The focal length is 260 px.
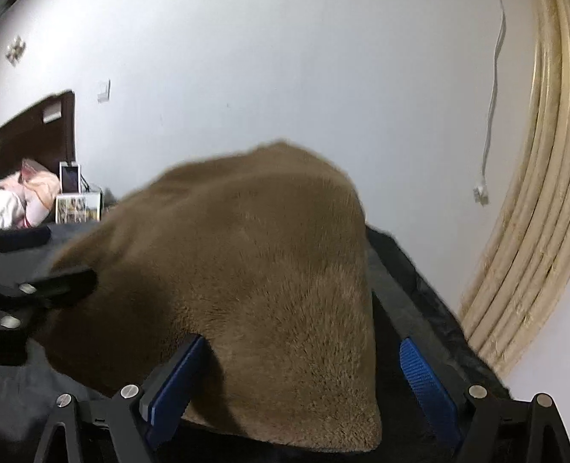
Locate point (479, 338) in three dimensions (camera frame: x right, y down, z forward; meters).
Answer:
(0.890, 0.466, 0.886)

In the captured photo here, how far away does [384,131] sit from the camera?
30.96 inches

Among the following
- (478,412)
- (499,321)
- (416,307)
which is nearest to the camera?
(478,412)

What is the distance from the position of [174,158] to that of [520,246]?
1.37m

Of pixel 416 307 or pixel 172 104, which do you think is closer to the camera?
pixel 416 307

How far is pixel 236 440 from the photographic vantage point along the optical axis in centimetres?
14.7

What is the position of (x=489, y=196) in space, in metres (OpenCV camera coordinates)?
(0.769, -0.164, 0.777)

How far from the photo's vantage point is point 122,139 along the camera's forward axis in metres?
0.93

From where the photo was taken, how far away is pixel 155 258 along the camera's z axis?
0.14 m

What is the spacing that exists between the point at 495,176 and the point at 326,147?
65.7 cm

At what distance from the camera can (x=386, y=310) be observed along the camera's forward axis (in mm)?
293

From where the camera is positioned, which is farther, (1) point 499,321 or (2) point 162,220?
(1) point 499,321

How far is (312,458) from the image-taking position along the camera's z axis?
138 millimetres

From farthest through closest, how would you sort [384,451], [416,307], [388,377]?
[416,307] → [388,377] → [384,451]

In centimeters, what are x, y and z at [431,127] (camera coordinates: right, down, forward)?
(48.2, -36.7, 73.9)

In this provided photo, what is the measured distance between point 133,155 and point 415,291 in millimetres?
1117

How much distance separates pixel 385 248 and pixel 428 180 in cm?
55.1

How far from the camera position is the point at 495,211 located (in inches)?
31.28

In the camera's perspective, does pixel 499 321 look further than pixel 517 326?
Yes

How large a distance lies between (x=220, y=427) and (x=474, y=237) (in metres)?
1.11

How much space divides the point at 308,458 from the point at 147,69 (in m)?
1.20

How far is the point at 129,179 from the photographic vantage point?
99.8 cm

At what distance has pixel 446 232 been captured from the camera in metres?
0.88
